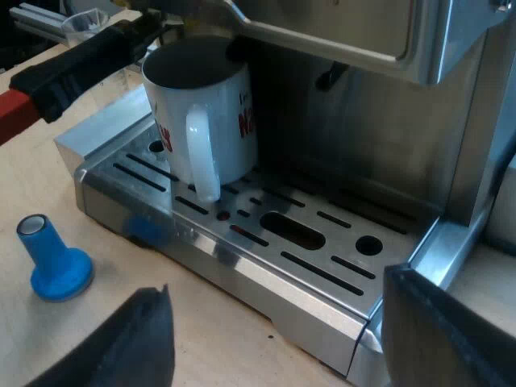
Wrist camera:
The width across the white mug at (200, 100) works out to 0.074 m.
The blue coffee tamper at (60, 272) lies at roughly 0.408 m from the camera.
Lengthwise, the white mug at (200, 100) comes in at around 0.120 m.
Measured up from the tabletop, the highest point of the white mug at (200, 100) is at 0.153 m.
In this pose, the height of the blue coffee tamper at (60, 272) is 0.070 m.
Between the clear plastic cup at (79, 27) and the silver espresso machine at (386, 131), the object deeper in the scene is the clear plastic cup.
